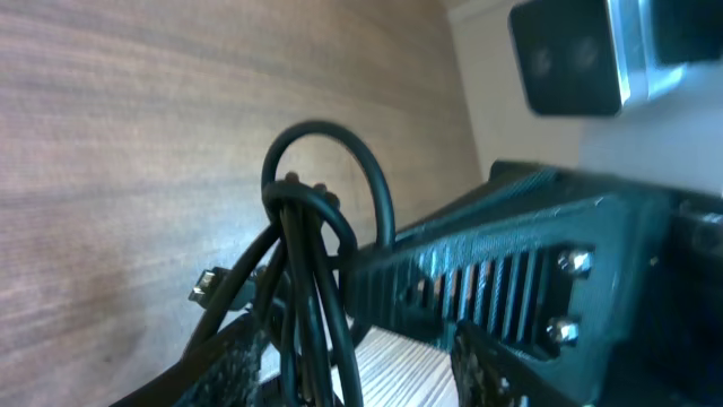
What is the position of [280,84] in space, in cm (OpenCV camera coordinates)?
(-7.6, -11.3, 34.2)

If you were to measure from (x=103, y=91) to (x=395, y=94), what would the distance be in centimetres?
38.2

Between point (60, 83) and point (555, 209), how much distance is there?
253 mm

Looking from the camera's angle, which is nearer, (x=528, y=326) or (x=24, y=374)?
(x=528, y=326)

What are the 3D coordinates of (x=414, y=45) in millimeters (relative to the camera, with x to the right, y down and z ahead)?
(86, -264, 608)

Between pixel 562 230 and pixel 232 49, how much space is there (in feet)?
0.963

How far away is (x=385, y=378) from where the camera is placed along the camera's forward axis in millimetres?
403

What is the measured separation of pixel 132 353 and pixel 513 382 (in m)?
0.223

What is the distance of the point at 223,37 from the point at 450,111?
1.620 ft

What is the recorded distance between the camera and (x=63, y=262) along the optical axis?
19.0cm

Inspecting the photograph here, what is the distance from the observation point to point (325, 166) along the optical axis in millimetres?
377

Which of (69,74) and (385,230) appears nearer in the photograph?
(385,230)

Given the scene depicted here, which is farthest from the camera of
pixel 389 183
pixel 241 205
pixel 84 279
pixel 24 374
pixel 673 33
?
pixel 389 183

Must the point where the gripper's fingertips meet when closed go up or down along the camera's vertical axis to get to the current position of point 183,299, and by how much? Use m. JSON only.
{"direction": "down", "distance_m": 0.028}

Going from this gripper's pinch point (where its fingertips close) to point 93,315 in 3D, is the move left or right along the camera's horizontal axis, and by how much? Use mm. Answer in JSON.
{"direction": "left", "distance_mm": 145}

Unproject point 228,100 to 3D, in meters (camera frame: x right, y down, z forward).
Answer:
(-0.107, -0.083, 0.292)

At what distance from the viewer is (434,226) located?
0.354 ft

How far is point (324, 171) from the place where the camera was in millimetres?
374

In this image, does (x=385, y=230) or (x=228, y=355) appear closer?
(x=228, y=355)

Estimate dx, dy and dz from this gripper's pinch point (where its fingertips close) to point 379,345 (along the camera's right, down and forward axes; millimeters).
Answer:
(19, 121, 307)

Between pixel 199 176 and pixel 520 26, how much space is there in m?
0.222

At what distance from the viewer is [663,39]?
0.313 feet

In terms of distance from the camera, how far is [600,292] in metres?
0.099

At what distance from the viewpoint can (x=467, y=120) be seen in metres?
0.776

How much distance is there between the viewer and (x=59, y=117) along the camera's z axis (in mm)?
199

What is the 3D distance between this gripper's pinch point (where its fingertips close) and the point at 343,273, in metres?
0.017

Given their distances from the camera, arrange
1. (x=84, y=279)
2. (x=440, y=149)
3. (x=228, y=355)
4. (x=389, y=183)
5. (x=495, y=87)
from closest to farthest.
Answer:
1. (x=228, y=355)
2. (x=84, y=279)
3. (x=389, y=183)
4. (x=440, y=149)
5. (x=495, y=87)
